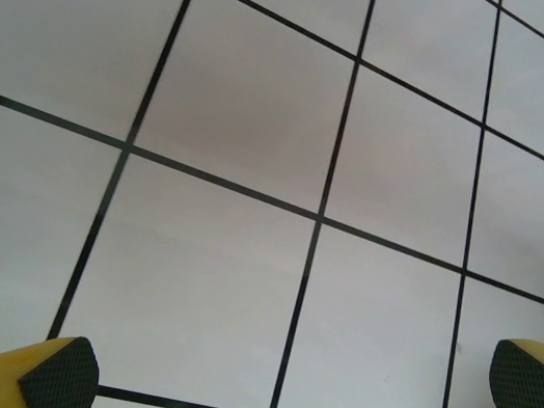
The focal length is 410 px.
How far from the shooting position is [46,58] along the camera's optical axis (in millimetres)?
182

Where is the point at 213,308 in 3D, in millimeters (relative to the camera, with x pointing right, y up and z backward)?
(-27, -48, -188)

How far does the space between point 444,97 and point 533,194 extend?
0.09 meters

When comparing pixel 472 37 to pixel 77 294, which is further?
pixel 472 37

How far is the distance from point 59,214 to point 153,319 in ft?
0.19

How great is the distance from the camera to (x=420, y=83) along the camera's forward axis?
255 millimetres

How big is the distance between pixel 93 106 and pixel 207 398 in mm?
138

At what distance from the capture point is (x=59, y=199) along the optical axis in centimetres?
17.4

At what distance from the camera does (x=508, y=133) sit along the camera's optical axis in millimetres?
275

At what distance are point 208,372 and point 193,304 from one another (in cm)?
3.0

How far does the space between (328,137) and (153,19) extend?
0.349ft

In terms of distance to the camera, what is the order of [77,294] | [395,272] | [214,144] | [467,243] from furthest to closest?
[467,243] > [395,272] > [214,144] > [77,294]

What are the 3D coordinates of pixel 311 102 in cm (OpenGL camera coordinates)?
(2.2, 5.6, -22.5)

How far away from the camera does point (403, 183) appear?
236 mm

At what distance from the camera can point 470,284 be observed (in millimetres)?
241

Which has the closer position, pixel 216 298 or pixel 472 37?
pixel 216 298

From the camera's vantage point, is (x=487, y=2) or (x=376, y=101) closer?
(x=376, y=101)

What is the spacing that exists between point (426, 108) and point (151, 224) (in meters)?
0.18

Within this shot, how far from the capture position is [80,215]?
0.18m

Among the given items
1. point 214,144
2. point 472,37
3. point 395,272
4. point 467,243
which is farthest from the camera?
point 472,37

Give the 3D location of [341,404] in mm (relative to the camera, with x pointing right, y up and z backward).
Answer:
(34, -99, -200)

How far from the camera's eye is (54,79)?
0.597 feet

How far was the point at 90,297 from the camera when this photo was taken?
0.17m
